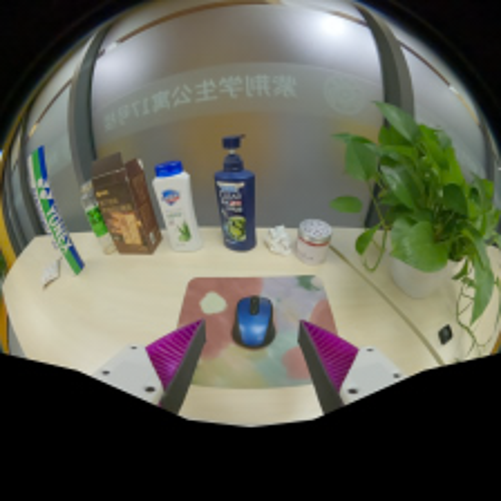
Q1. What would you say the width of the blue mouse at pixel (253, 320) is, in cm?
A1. ~5.4 centimetres

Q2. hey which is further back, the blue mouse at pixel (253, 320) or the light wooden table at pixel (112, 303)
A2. The light wooden table

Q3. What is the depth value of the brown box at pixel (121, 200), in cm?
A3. ~34.0 centimetres

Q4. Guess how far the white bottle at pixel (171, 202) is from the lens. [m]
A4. ~0.360 metres

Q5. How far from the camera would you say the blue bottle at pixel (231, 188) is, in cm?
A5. ~34.0 centimetres

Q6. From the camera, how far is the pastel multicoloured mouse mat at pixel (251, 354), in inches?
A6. ~9.9 inches

